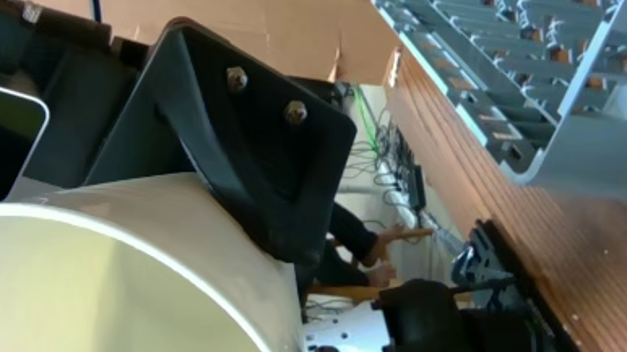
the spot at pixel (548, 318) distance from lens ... 49.1 cm
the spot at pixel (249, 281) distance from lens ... 8.1 cm
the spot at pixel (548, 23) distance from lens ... 48.6 cm
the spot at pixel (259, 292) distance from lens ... 8.1 cm
